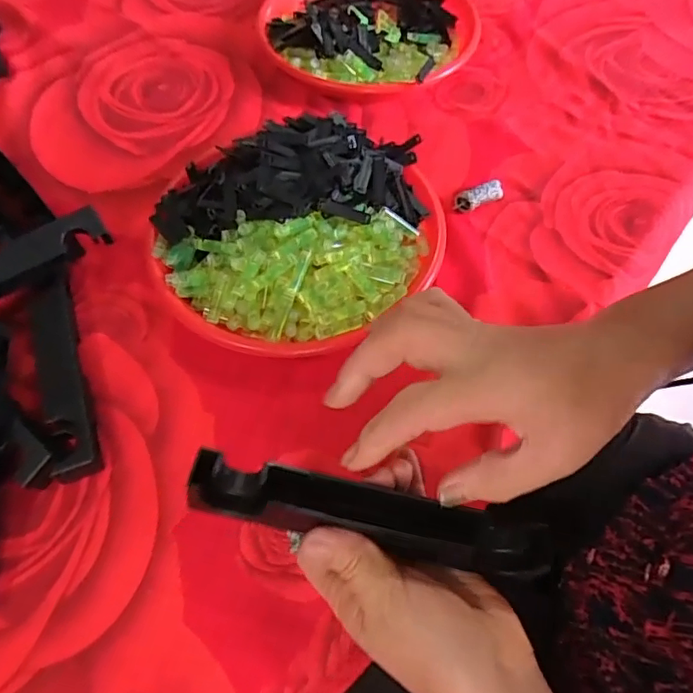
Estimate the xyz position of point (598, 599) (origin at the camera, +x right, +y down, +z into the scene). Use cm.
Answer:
(16.5, 16.6, 35.3)

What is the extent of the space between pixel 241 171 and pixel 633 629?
1.455 ft

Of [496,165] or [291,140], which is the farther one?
[496,165]

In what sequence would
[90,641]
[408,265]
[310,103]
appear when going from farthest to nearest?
1. [310,103]
2. [408,265]
3. [90,641]

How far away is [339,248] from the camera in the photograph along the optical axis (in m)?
0.440

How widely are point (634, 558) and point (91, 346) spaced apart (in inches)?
17.24

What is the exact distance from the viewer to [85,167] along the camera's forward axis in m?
0.550

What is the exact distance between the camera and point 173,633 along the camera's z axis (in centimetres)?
35.1

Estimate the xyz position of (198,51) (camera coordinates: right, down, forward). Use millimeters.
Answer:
(-175, -351, 640)

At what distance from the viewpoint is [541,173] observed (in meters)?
0.542

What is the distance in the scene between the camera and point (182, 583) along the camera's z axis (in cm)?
36.2

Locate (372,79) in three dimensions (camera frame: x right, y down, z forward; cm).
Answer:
(2.8, -28.6, 57.6)

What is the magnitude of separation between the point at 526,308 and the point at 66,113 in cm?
51.9

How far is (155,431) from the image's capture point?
1.363ft

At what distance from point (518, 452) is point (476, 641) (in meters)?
0.093

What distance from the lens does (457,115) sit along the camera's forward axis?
0.584 m

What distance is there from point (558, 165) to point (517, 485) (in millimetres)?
406

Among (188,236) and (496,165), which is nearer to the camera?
(188,236)

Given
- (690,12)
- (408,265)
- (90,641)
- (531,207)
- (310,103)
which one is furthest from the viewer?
(690,12)

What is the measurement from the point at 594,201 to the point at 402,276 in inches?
9.08

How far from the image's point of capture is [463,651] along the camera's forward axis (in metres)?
0.253

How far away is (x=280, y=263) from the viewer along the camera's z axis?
429 millimetres

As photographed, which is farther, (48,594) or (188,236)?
(188,236)
